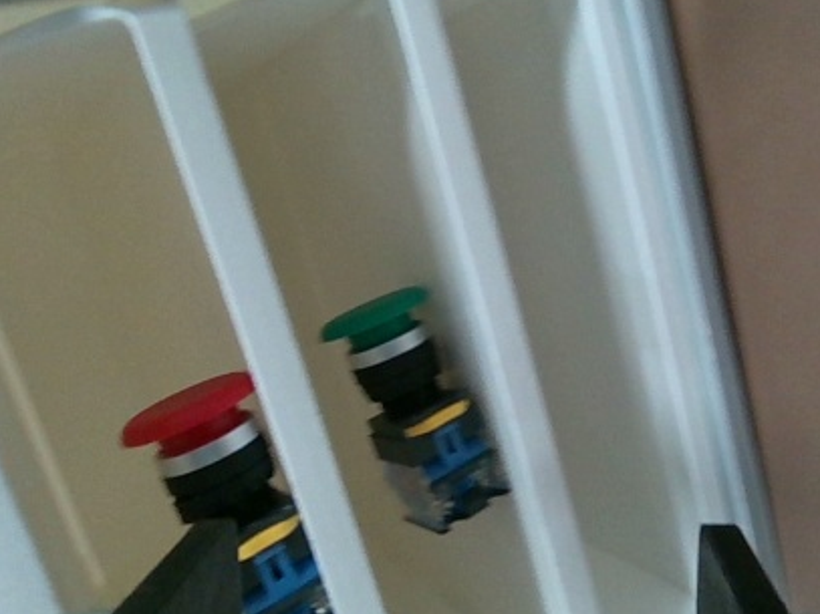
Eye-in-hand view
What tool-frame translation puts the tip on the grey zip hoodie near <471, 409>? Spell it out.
No grey zip hoodie in this image.

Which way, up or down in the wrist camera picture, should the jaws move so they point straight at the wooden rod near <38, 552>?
Not in this picture.

